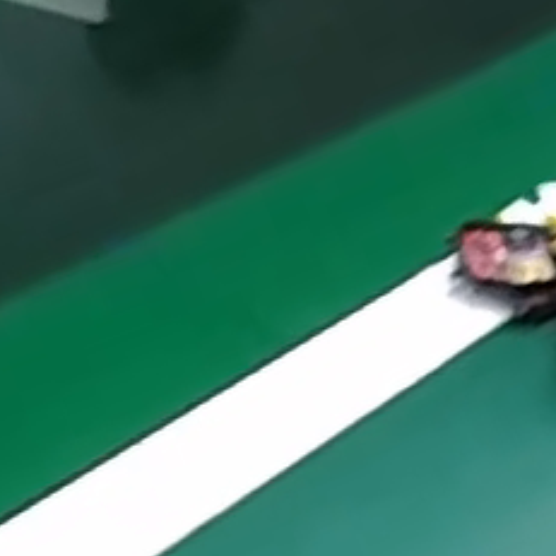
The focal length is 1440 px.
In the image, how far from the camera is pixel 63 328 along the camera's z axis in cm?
82.7

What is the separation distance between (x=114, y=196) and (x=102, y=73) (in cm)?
12.9

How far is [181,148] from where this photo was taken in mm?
1513

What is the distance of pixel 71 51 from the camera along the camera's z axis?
1415 mm

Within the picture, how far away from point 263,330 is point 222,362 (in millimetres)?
31

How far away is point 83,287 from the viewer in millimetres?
837

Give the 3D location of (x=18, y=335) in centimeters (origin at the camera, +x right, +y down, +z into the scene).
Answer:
(-14.7, 3.3, 81.0)

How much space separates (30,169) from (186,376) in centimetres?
62.2

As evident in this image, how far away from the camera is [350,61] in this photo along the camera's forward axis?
1559mm

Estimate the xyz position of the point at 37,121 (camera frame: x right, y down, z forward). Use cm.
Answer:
(-23.9, -15.5, 141.4)

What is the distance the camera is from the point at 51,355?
82.2cm

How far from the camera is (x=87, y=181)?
1.465 m

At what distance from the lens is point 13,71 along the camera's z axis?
4.537 ft

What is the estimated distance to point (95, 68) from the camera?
4.707 feet

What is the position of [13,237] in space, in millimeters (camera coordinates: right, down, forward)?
(-264, -41, 1427)

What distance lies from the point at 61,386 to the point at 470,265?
30.7cm
